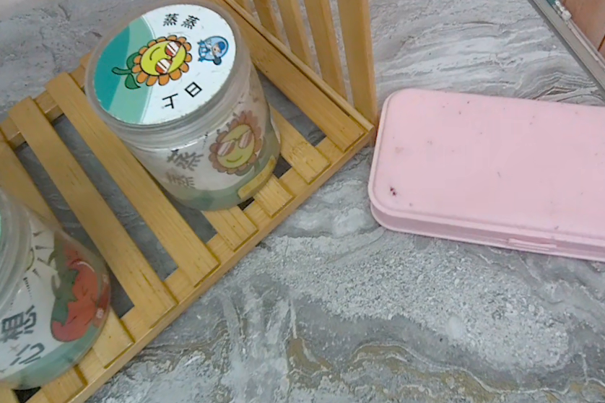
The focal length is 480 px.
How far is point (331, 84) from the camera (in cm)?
34.2
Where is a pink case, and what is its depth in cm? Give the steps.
Pixel: (547, 177)
Edge pixels: (541, 253), (562, 103)
Size in the image = √((562 − 541)² + (253 − 103)²) = 151 px
True size ≈ 9.2 cm
Depth = focal length × true size ÷ size in the image = 480 × 9.2 ÷ 151 = 29.2 cm
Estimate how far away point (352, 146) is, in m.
0.327
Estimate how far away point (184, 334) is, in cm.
30.2
